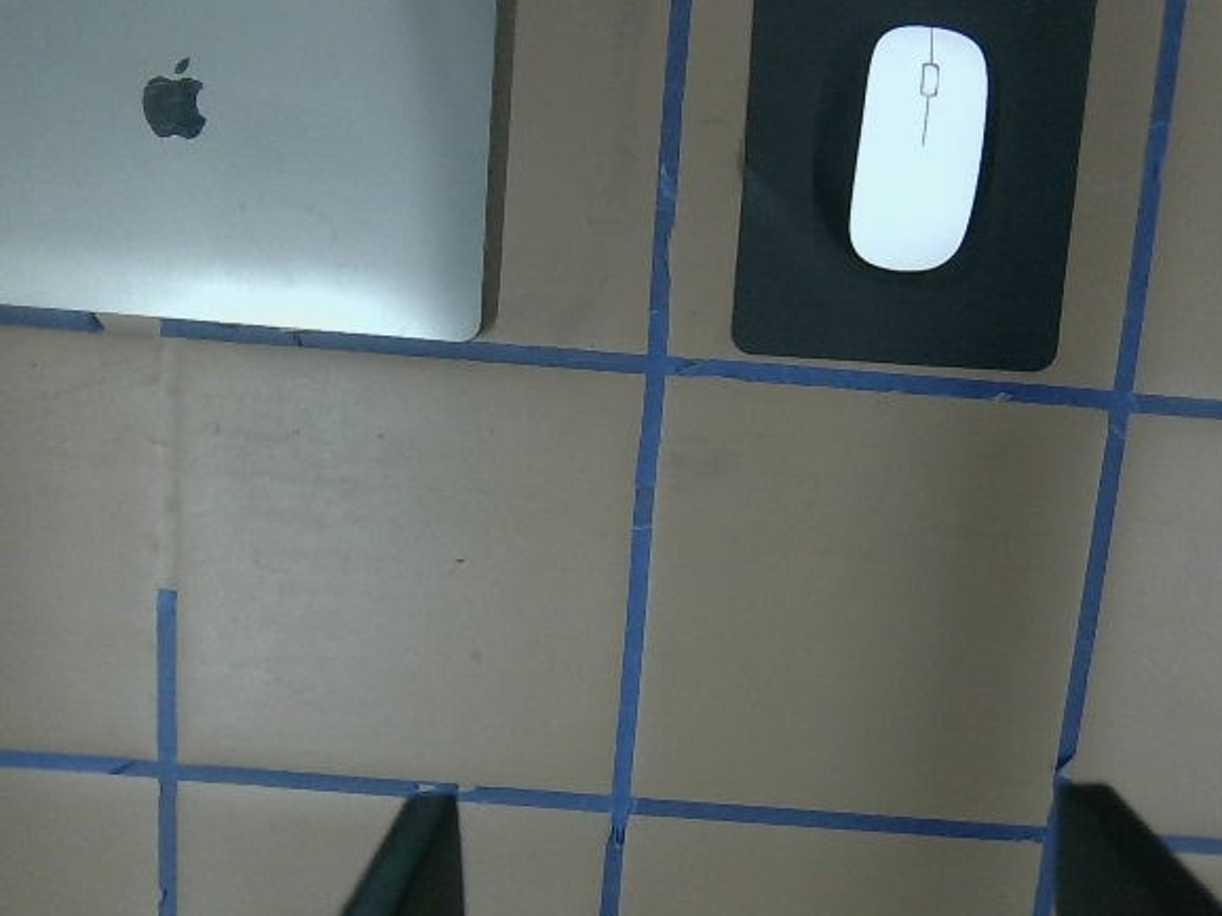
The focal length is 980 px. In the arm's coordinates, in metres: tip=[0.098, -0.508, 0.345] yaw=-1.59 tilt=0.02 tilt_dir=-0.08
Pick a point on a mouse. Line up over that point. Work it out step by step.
Mouse: at (925, 98)
Where the gripper would land: (704, 511)
Offset right in the picture ≈ 0.108 m
Offset up in the picture ≈ 0.196 m
Picture right, in the arm's axes = (cos(yaw), sin(yaw)) = (cos(-1.59), sin(-1.59)) = (-0.019, -1.000)
Picture up, in the arm's axes = (-sin(yaw), cos(yaw)) = (1.000, -0.019)
Move = offset right × picture right + offset up × picture up = 0.108 × (-0.019, -1.000) + 0.196 × (1.000, -0.019) = (0.194, -0.112) m
Target = tip + move = (0.098, -0.508) + (0.194, -0.112) = (0.292, -0.620) m
Distance to move = √(0.194² + (-0.112)²) = 0.224 m
Lined up to begin with (within 0.02 m)? 0.224 ≥ 0.02, so no
